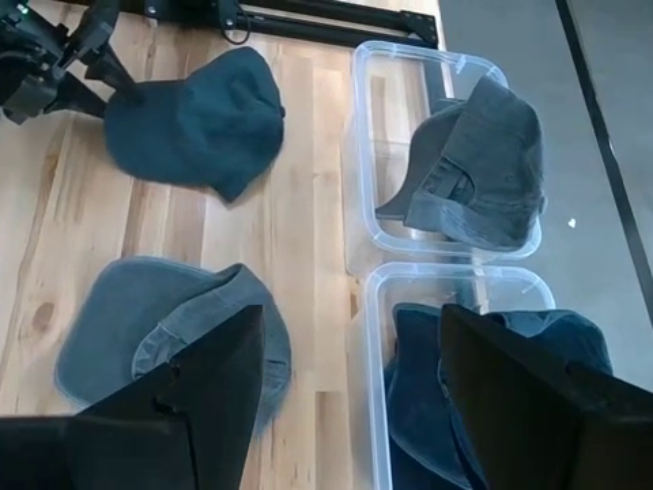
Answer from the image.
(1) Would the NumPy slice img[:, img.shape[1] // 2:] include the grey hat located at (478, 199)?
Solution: yes
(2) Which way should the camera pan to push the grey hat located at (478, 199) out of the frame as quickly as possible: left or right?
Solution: left
